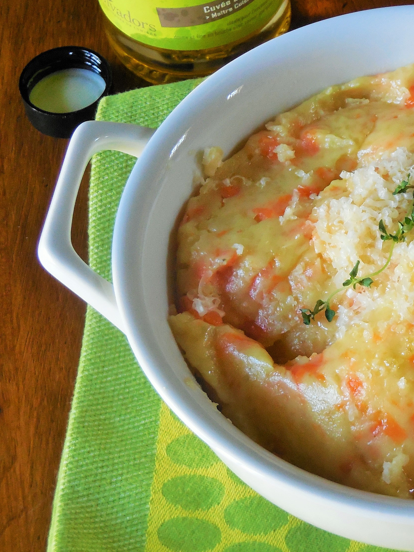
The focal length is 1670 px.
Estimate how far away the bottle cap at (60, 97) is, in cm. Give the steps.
Edge pixels: (18, 87), (111, 87)
True size ≈ 3.3 cm
Size in pixels = 111 - 18 = 93 px
Depth = focal length * true size / size in pixels = 1670 * 3.3 / 93 = 59.3 cm
